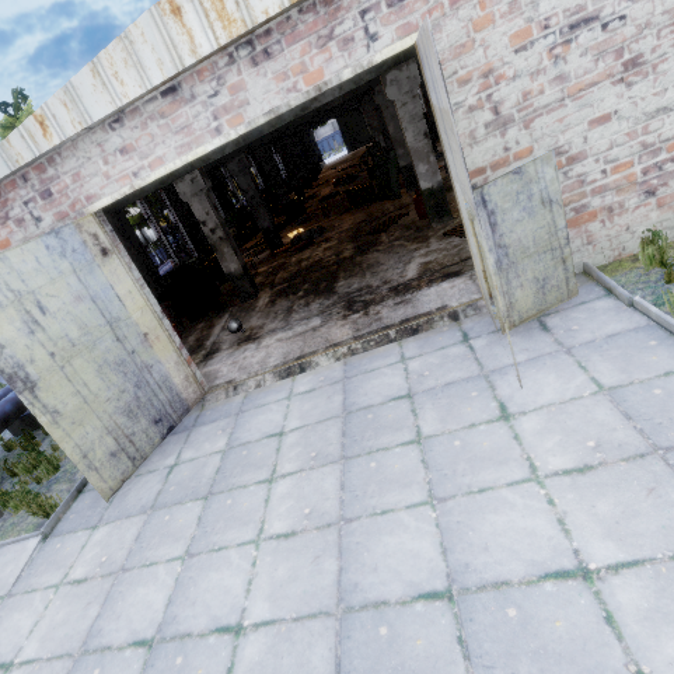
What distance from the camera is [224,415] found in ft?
26.0

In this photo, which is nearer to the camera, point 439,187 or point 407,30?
point 407,30

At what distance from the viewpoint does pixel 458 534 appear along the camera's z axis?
4.13 metres

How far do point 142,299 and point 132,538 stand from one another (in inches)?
161

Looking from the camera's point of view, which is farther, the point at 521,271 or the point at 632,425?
the point at 521,271

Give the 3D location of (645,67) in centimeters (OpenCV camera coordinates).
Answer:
(394, -345, 649)

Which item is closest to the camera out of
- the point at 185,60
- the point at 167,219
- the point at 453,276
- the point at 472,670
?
the point at 472,670

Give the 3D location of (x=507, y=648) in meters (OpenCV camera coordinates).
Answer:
(1.20, 2.22, 3.18)

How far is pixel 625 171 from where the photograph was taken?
7.02 metres

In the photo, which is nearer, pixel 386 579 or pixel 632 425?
pixel 386 579

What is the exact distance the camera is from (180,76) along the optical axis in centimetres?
651

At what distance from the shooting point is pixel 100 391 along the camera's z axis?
6.82m

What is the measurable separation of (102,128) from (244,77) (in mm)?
2335

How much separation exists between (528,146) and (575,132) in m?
0.60

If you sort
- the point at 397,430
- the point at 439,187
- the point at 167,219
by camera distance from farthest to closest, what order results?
the point at 167,219
the point at 439,187
the point at 397,430

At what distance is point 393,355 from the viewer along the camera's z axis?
7559 mm

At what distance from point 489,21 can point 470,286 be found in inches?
153

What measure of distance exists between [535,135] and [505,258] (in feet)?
6.55

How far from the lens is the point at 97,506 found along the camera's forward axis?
681 centimetres

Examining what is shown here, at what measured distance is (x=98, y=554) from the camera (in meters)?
5.72

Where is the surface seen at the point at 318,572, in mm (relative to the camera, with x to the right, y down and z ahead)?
(-192, 2322, 4262)

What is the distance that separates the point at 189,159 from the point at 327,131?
7486cm

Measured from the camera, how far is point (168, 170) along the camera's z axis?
7.03m
